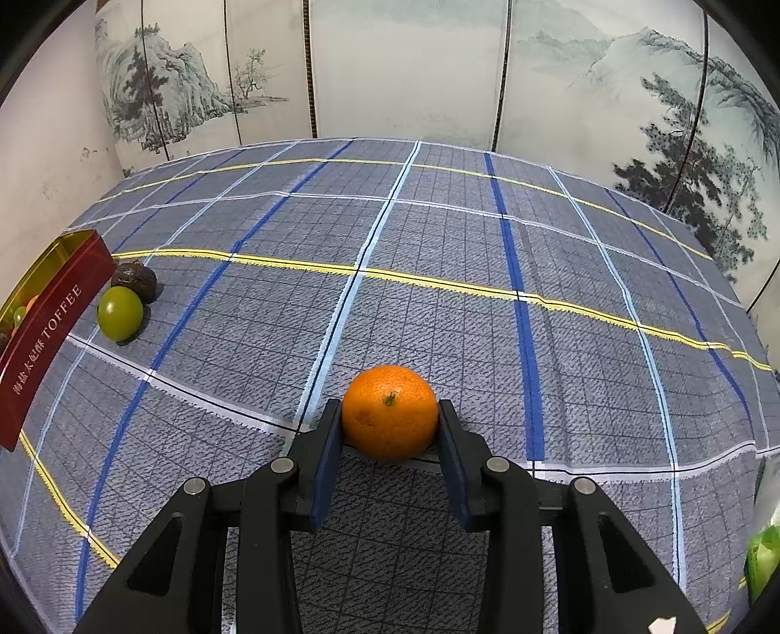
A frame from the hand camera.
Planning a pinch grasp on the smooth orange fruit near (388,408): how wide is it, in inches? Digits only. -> 1.4
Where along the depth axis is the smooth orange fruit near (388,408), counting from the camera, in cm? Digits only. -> 10.3
